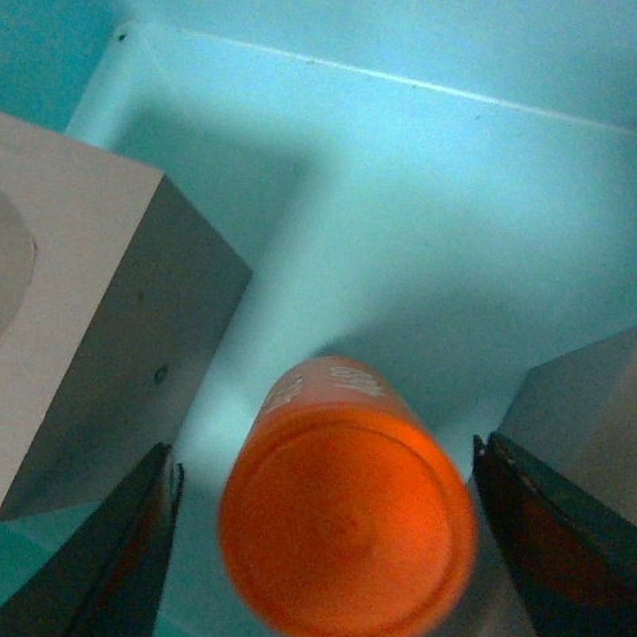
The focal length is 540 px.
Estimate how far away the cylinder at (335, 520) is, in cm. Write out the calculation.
Actual size ≈ 4.2 cm
Endpoints: (243, 600), (432, 438)
Apparent size = √((432 − 243)² + (600 − 438)²) = 249 px
Distance = focal length × actual size ÷ apparent size = 540 × 4.2 ÷ 249 = 9.1 cm
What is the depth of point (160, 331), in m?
0.15
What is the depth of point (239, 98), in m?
0.22
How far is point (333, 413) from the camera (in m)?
0.09
